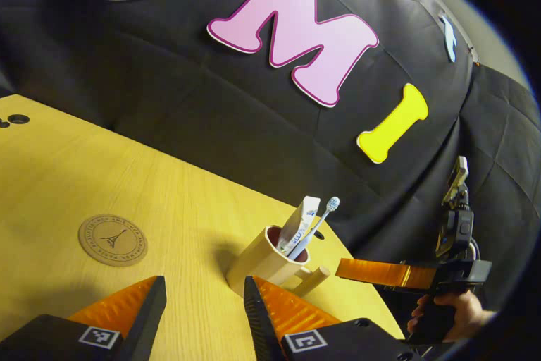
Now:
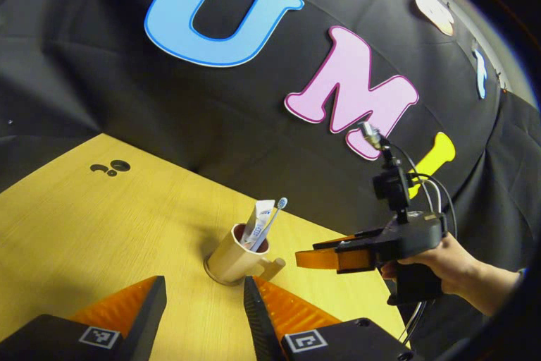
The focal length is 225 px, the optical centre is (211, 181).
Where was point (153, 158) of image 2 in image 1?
[62, 115]
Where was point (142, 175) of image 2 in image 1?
[41, 128]
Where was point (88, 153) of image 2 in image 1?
out of view
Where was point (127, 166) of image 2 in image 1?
[26, 120]
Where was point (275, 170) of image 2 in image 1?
[204, 120]
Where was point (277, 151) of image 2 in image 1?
[203, 94]
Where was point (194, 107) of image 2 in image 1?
[101, 47]
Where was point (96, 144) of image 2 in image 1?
[2, 102]
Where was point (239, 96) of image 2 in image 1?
[153, 28]
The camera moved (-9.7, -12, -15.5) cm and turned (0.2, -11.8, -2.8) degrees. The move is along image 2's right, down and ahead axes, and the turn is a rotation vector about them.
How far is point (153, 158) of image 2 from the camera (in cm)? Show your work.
In image 1: (62, 115)
Lens distortion: too large to triangulate
Depth by eye ≈ 70.0 cm
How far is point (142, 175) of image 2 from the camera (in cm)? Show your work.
In image 1: (41, 128)
Lens distortion: too large to triangulate
Depth by eye ≈ 60.1 cm
